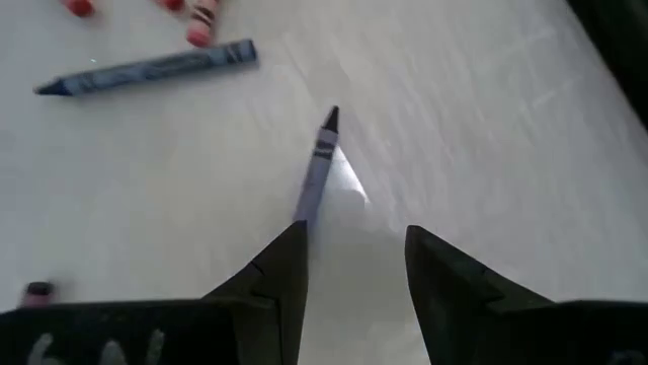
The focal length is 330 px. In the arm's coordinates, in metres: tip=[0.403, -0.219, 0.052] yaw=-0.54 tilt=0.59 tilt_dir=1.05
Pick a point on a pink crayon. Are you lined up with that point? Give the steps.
Pink crayon: at (198, 20)
Going straight down, the gripper lands at: (350, 243)
Gap right in the picture ≈ -0.073 m
Gap up in the picture ≈ 0.104 m
Picture right, in the arm's axes = (cos(yaw), sin(yaw)) = (cos(-0.54), sin(-0.54)) = (0.858, -0.514)
Picture up, in the arm's axes = (-sin(yaw), cos(yaw)) = (0.514, 0.858)
Move = gap right · picture right + gap up · picture up = -0.073 · (0.858, -0.514) + 0.104 · (0.514, 0.858) = (-0.009, 0.127) m
Goal = tip + move = (0.403, -0.219) + (-0.009, 0.127) = (0.394, -0.092) m
Length of the move = √((-0.009)² + 0.127²) = 0.127 m
Lined up (within 0.02 m)? 0.127 ≥ 0.02, so no
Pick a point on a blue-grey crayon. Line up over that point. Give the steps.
Blue-grey crayon: at (237, 52)
Going straight down, the gripper lands at: (350, 243)
Gap right in the picture ≈ -0.052 m
Gap up in the picture ≈ 0.085 m
Picture right, in the arm's axes = (cos(yaw), sin(yaw)) = (cos(-0.54), sin(-0.54)) = (0.858, -0.514)
Picture up, in the arm's axes = (-sin(yaw), cos(yaw)) = (0.514, 0.858)
Move = gap right · picture right + gap up · picture up = -0.052 · (0.858, -0.514) + 0.085 · (0.514, 0.858) = (-0.001, 0.100) m
Goal = tip + move = (0.403, -0.219) + (-0.001, 0.100) = (0.402, -0.119) m
Length of the move = √((-0.001)² + 0.100²) = 0.100 m
Already lined up (within 0.02 m)? 0.100 ≥ 0.02, so no
